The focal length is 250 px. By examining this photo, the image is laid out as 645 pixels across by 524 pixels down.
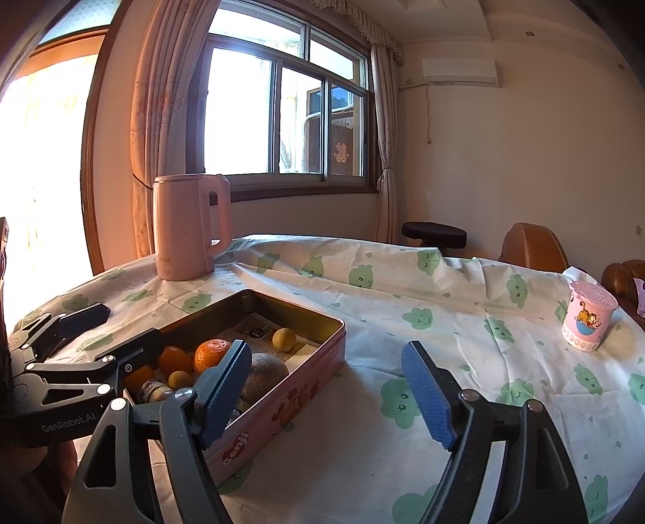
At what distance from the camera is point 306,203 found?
1.646 m

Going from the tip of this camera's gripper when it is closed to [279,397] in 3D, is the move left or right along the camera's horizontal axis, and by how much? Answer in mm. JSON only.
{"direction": "left", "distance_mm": 34}

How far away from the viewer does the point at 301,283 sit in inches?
16.58

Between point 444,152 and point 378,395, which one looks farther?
point 444,152

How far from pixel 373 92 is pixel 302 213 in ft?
4.980

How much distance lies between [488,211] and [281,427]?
8.076 ft

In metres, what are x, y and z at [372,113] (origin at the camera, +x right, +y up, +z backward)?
(0.455, 1.600, -1.988)

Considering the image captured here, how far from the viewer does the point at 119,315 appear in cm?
29.8

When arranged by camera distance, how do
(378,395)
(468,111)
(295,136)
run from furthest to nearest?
(468,111), (295,136), (378,395)

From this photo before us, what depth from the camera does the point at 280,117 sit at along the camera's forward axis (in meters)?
1.343

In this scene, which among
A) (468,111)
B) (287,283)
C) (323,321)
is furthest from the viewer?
(468,111)

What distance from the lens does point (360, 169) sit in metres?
2.175

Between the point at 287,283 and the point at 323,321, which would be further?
the point at 287,283

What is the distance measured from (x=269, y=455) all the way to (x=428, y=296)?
329 millimetres

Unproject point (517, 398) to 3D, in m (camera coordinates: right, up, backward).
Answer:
(0.187, -0.118, -0.166)

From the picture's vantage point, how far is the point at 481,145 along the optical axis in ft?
5.719

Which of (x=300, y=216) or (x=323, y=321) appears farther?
(x=300, y=216)

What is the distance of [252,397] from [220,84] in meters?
1.560

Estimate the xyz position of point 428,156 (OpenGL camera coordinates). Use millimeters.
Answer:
(1042, 1226, -2125)

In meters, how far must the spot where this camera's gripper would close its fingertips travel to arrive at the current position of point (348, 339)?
0.159

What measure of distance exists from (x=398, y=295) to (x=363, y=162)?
6.906 feet

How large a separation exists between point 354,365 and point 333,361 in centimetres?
3.1

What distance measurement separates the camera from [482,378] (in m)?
0.206

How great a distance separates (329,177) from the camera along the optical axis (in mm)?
1869

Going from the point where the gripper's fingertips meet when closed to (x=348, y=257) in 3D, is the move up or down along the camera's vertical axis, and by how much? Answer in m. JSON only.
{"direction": "up", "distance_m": 0.073}

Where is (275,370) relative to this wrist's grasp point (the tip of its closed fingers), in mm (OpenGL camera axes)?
(-40, -36, -52)

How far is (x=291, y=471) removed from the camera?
0.133 metres
